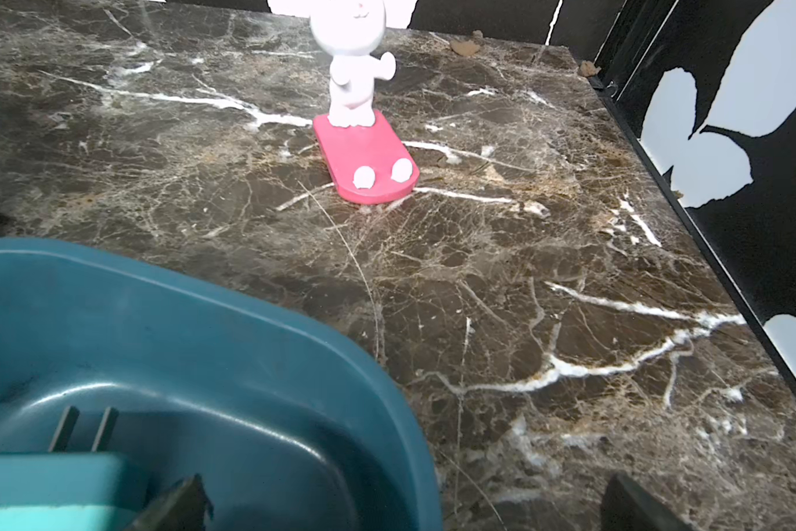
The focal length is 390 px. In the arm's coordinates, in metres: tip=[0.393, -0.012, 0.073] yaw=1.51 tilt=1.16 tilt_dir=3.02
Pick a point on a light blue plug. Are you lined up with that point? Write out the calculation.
Light blue plug: at (25, 517)
Spot straight below the gripper: (378, 525)
Error right in the picture ≈ -0.096 m
Error up in the picture ≈ -0.004 m
Picture right, in the arm's axes = (cos(yaw), sin(yaw)) = (cos(1.51), sin(1.51)) = (0.061, 0.998)
Picture up, in the arm's axes = (-sin(yaw), cos(yaw)) = (-0.998, 0.061)
Move = error right · picture right + error up · picture up = -0.096 · (0.061, 0.998) + (-0.004) · (-0.998, 0.061) = (-0.002, -0.096) m
Goal = tip + move = (0.393, -0.012) + (-0.002, -0.096) = (0.391, -0.108) m
Length of the move = √((-0.002)² + (-0.096)²) = 0.096 m
Lined up (within 0.02 m)? 0.096 ≥ 0.02, so no
